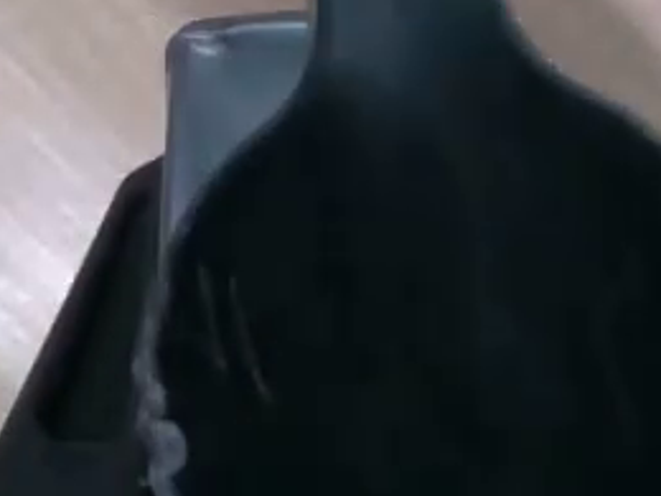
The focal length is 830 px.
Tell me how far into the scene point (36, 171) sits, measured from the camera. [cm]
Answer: Measured from the camera, point (36, 171) is 30.3 centimeters away.
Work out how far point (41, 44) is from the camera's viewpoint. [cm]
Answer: Relative to the camera, point (41, 44) sits at a depth of 31.7 centimeters.
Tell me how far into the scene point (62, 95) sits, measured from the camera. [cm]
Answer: Looking through the camera, point (62, 95) is about 31.6 centimeters away.
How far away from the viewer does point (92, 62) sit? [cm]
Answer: The distance from the camera to point (92, 62) is 32.7 centimeters.
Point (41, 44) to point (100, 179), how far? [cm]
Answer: The segment joining point (41, 44) and point (100, 179) has a length of 6.0 centimeters.
